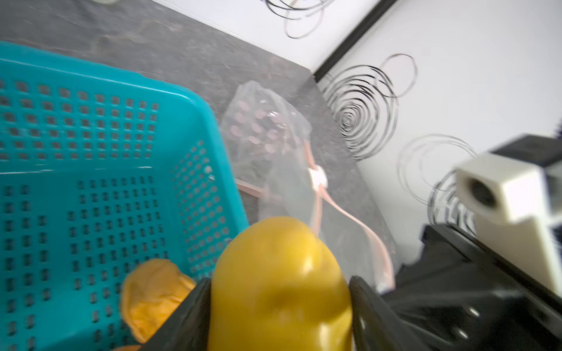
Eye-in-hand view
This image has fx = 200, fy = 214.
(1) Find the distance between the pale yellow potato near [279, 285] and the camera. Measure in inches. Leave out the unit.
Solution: 3.0
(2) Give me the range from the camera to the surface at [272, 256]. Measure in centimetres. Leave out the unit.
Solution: 8.3
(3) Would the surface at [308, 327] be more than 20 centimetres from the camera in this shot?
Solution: no
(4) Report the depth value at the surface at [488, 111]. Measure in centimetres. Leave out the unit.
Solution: 50.4
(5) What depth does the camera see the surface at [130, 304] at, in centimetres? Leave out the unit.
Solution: 16.7
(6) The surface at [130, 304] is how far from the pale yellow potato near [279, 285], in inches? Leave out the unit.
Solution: 6.6
